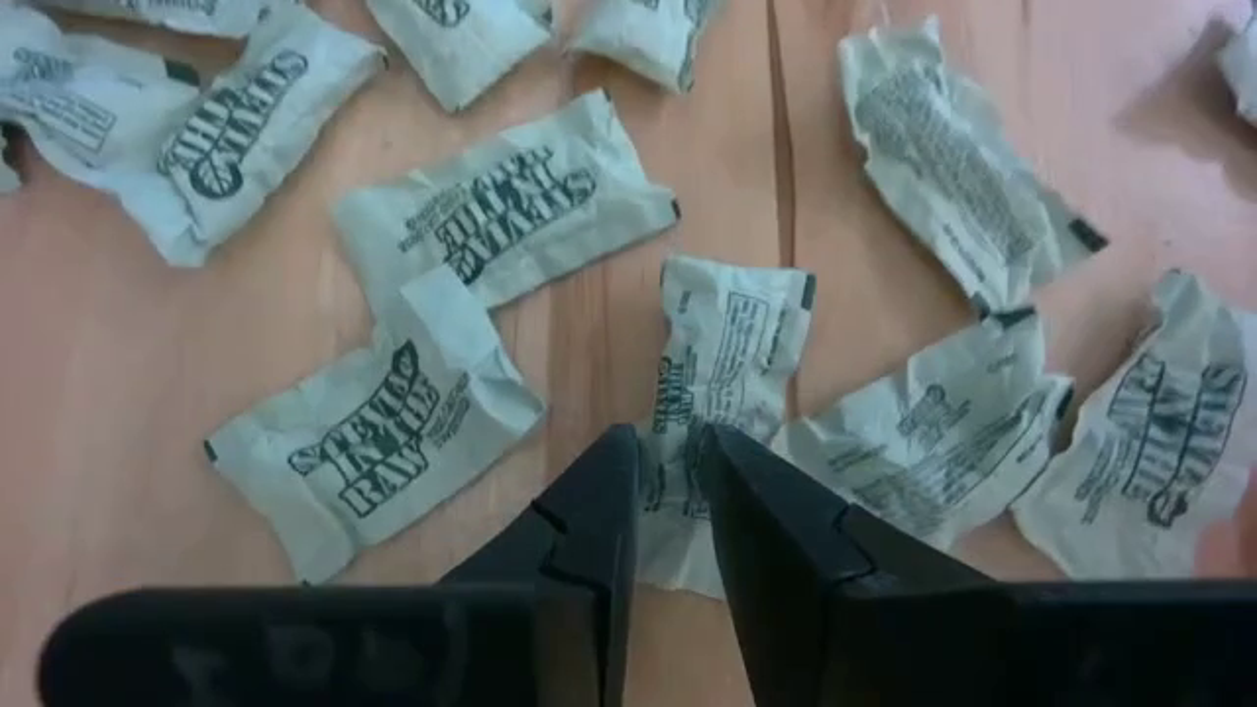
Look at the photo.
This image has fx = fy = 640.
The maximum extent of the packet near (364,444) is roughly 4.9 centimetres.
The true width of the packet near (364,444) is 3.1 centimetres.
